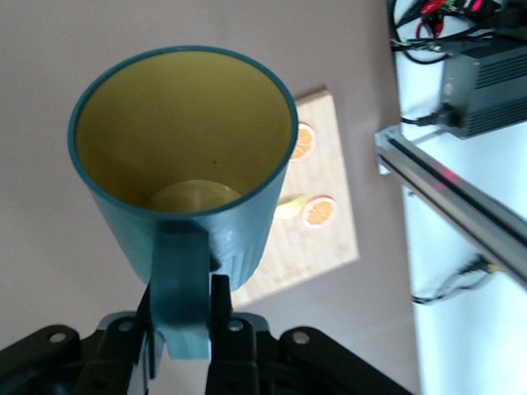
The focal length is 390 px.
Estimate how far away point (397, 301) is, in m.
0.807
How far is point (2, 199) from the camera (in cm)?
48.9
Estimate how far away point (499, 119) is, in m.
0.538
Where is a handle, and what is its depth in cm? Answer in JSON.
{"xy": [180, 270], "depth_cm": 11.6}
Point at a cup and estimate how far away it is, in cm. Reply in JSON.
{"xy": [182, 133], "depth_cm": 18.3}
